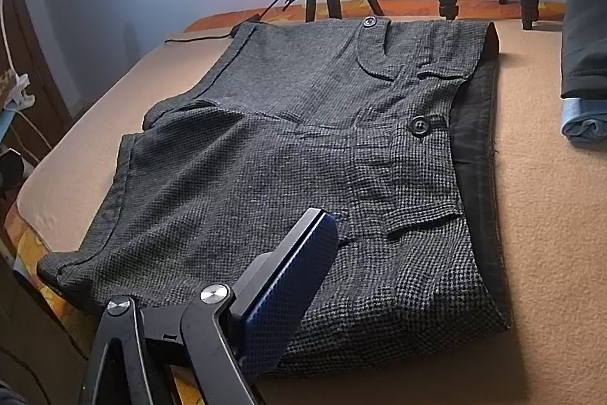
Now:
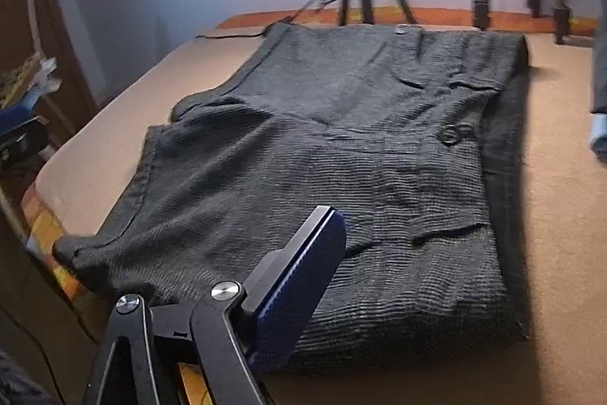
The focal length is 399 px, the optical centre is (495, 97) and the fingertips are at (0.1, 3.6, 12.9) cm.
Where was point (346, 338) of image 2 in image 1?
[328, 338]
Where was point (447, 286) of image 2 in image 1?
[425, 280]
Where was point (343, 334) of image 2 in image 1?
[325, 334]
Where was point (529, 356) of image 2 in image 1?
[511, 346]
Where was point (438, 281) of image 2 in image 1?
[416, 275]
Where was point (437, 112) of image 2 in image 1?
[406, 104]
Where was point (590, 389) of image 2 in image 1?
[576, 375]
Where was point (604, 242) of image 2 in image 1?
[581, 228]
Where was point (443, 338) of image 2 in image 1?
[424, 333]
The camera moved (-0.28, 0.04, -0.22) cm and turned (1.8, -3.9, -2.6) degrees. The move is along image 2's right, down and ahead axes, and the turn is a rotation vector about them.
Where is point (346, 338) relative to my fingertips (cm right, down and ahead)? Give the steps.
In image 1: (328, 338)
Lens distortion: too large to triangulate
Estimated depth: about 17.6 cm
Right of the camera: about -8.1 cm
Down from the camera: about 13.0 cm
From the fingertips = (right, down, depth) - fingertips = (-8.1, 13.0, 17.6) - (0.1, 3.6, 12.9) = (-8.2, 9.4, 4.7) cm
Is that point where the fingertips would close? no
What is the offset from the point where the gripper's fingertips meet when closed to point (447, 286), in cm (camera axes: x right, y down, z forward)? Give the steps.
In image 1: (425, 280)
Lens distortion: too large to triangulate
Estimated depth: about 19.9 cm
Right of the camera: about -2.6 cm
Down from the camera: about 10.3 cm
From the fingertips = (right, down, depth) - fingertips = (-2.6, 10.3, 19.9) - (0.1, 3.6, 12.9) = (-2.7, 6.7, 7.0) cm
Is that point where the fingertips would close? no
